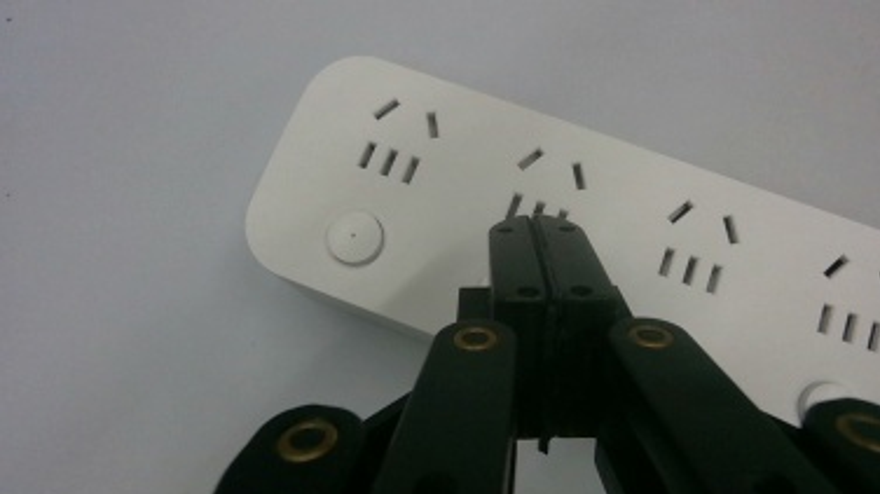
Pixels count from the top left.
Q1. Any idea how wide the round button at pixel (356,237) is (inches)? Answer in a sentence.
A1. The true width of the round button at pixel (356,237) is 0.6 in.

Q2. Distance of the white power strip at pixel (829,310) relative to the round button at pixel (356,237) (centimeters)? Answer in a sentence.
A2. The estimated distance from the white power strip at pixel (829,310) to the round button at pixel (356,237) is 12.4 cm.

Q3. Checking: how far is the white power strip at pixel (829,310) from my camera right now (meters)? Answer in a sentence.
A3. The z-distance from the camera to the white power strip at pixel (829,310) is 0.130 m.

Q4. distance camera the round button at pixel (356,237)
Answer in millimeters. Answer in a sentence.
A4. Looking through the camera, the round button at pixel (356,237) is about 132 mm away.

